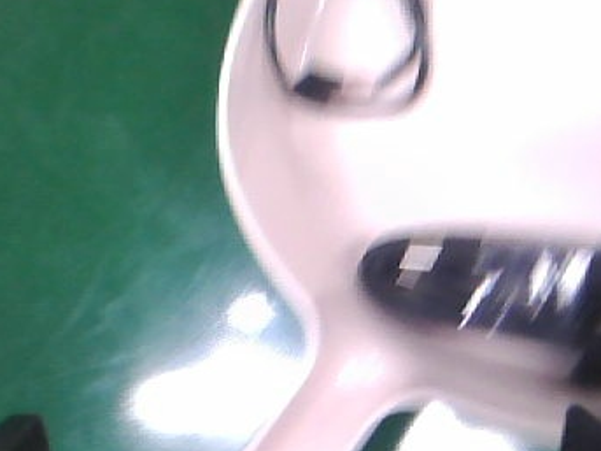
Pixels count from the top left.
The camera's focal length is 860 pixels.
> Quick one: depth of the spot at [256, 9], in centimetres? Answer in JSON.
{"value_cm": 31.1}
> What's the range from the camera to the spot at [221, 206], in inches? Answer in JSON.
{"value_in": 14.1}
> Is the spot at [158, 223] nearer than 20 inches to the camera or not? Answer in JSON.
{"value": true}
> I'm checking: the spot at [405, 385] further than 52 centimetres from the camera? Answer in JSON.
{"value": false}
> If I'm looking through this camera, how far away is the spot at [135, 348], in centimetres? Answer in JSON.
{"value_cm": 36.3}
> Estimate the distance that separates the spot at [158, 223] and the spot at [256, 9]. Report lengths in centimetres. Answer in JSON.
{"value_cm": 10.3}
